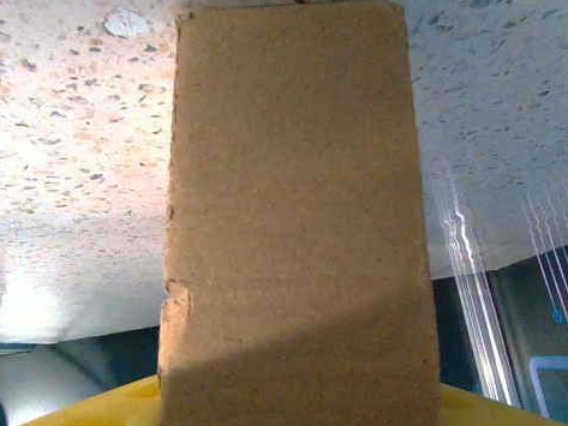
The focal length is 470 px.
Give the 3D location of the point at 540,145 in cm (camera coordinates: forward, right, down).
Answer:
(19.1, 10.7, -2.8)

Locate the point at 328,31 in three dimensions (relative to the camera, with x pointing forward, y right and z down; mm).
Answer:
(77, 7, -30)

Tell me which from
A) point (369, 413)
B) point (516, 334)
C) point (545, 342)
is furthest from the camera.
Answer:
point (516, 334)

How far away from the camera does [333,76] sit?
75 mm

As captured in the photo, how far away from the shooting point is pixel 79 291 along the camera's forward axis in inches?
13.01

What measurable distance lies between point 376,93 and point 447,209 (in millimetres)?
220

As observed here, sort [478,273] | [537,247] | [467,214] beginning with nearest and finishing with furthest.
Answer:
[467,214] → [537,247] → [478,273]

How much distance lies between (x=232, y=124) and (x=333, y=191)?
19mm

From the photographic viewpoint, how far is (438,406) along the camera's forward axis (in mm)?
63

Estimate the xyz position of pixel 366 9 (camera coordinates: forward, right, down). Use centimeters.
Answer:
(7.7, 1.4, -3.3)

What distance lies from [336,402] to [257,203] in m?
0.031

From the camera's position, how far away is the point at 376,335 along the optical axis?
6.6 centimetres

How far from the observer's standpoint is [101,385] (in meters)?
0.728

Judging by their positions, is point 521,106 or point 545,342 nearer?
point 521,106

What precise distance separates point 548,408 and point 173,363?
75.7 cm

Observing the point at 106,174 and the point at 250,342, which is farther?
the point at 106,174

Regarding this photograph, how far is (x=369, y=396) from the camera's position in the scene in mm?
64

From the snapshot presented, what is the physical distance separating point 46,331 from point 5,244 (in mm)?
386

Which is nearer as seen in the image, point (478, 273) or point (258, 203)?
point (258, 203)

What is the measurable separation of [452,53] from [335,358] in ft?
0.277

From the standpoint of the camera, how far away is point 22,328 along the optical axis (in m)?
0.471

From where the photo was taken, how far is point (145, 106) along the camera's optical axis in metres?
0.116

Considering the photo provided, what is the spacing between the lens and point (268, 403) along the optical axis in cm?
6.5
